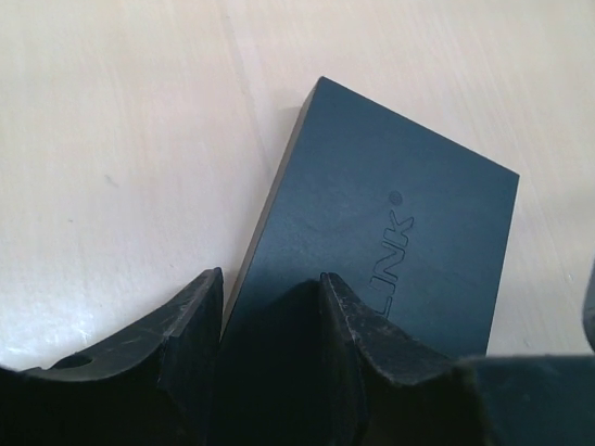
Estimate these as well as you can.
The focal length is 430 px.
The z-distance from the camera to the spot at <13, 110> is 15 cm.
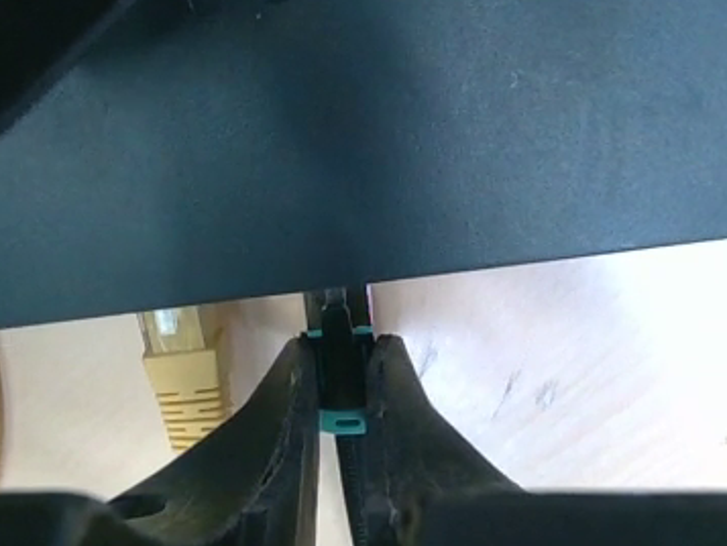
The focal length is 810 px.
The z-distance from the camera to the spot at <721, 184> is 11 cm.
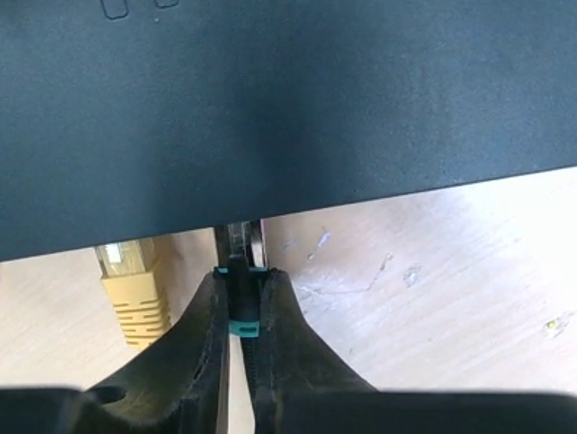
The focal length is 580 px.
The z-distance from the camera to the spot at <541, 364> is 16 cm.
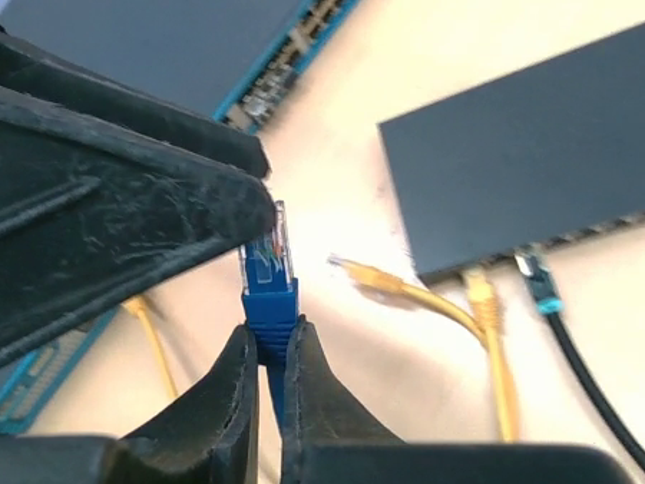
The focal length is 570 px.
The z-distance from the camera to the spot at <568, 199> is 29 cm.
